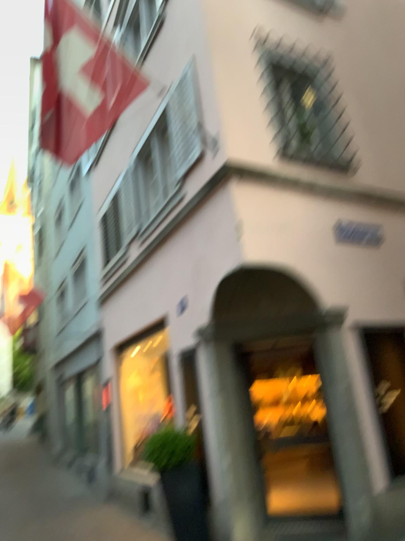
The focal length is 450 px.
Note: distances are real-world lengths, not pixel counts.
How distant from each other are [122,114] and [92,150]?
563mm

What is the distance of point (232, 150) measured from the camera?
4.67 metres

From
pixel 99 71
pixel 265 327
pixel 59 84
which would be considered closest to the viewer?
pixel 59 84

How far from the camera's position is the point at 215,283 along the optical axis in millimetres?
4695

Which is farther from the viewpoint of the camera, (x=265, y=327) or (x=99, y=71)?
(x=265, y=327)

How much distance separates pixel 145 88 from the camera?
470cm

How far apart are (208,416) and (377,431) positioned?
5.49 feet

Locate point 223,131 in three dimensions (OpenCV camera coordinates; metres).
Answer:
(0.23, -1.38, 4.68)

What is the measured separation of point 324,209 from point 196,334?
1.94 meters

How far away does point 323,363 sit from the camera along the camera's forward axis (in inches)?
186

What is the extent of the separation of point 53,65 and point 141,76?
97 cm

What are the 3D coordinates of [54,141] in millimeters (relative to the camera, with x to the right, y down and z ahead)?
(-1305, -1094, 4031)

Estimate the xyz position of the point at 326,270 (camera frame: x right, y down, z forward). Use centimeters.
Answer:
(131, 6, 474)

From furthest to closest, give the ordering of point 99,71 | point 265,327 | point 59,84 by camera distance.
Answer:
point 265,327 > point 99,71 > point 59,84

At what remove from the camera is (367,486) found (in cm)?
423

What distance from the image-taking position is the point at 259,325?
16.0 feet

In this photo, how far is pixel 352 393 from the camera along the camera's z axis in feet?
14.4

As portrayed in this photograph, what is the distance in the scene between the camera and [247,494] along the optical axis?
4.56 metres

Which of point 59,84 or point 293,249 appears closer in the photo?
point 59,84

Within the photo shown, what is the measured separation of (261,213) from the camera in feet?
14.9

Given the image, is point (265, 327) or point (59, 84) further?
point (265, 327)

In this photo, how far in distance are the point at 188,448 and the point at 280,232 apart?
2.43 m

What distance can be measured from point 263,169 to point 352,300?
5.45 feet
